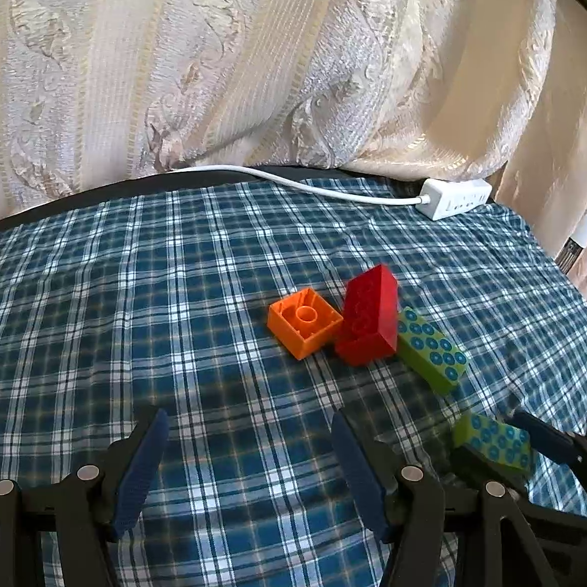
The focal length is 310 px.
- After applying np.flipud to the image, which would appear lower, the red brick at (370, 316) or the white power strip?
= the white power strip
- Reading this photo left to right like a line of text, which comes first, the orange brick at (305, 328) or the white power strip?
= the orange brick
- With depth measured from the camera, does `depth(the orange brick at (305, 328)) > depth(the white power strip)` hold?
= no
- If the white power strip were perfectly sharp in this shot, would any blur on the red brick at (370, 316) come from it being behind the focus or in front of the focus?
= in front of the focus
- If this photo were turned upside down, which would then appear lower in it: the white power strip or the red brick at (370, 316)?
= the white power strip
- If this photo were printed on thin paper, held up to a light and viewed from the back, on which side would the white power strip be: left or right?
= left
